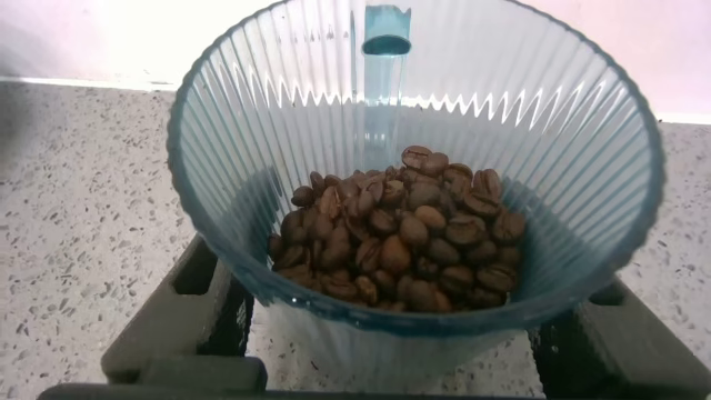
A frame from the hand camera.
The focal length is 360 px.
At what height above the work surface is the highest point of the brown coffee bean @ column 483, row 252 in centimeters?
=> Measured up from the work surface, the highest point of the brown coffee bean @ column 483, row 252 is at 5.3 centimeters.
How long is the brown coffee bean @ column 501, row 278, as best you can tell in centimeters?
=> The actual length of the brown coffee bean @ column 501, row 278 is close to 1.2 centimeters.
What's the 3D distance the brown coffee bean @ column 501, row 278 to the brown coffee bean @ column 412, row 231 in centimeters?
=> Between the brown coffee bean @ column 501, row 278 and the brown coffee bean @ column 412, row 231, the distance is 2.9 centimeters.
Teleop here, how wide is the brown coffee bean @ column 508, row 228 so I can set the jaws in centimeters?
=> The brown coffee bean @ column 508, row 228 measures 1.0 centimeters across.
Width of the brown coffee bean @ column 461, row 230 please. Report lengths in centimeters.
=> The true width of the brown coffee bean @ column 461, row 230 is 1.2 centimeters.
